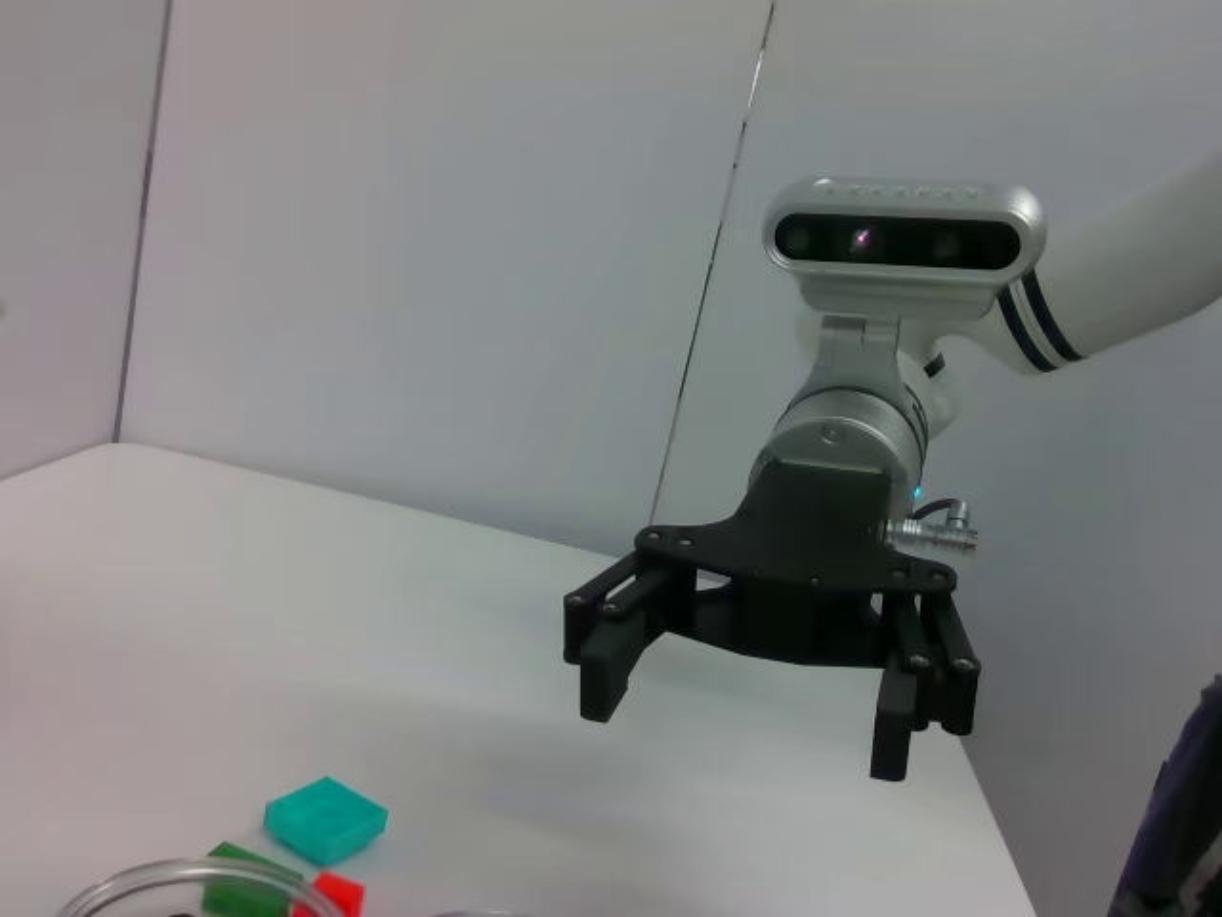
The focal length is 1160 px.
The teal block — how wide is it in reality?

Roughly 0.036 m.

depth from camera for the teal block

Roughly 0.421 m.

